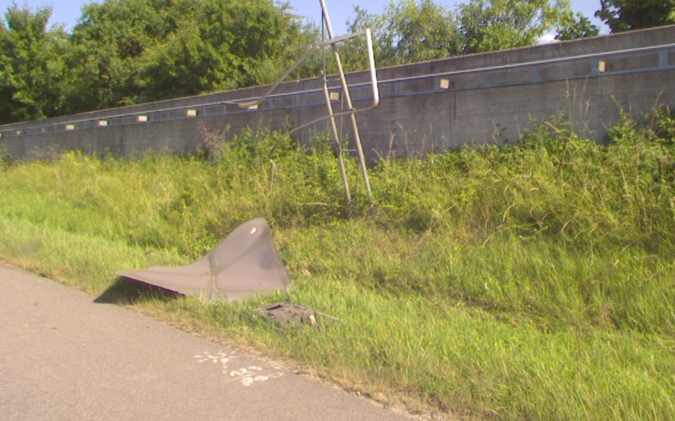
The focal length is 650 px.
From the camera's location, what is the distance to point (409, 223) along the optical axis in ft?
29.0

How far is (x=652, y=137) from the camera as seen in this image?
7.65 meters

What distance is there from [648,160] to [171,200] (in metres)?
8.87

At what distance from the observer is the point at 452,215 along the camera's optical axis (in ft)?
27.5

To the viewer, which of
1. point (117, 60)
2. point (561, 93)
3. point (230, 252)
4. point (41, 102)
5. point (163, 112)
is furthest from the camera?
point (41, 102)

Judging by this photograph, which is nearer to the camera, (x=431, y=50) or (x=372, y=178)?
(x=372, y=178)

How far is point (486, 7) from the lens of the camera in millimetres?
11897

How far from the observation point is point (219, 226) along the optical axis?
447 inches

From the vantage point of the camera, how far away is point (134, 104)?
18.8 meters

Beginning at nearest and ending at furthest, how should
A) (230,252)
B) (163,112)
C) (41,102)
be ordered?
1. (230,252)
2. (163,112)
3. (41,102)

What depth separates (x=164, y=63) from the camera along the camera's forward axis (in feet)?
60.5

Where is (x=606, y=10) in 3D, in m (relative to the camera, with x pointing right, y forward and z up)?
(4.17, 9.75, 2.97)

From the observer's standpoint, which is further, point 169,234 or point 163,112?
point 163,112

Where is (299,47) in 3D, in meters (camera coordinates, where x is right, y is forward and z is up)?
(-1.07, 17.90, 4.38)

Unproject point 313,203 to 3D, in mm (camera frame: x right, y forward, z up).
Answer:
(-377, 10271, 116)

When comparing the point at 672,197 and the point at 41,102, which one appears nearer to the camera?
the point at 672,197

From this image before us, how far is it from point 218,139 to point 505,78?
6490mm

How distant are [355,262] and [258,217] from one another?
2937 mm

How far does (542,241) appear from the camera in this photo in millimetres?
7308

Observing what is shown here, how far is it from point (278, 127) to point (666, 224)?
27.1 ft

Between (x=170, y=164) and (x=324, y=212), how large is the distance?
659cm

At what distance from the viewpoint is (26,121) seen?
24543 millimetres

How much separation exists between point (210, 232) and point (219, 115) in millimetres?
3865
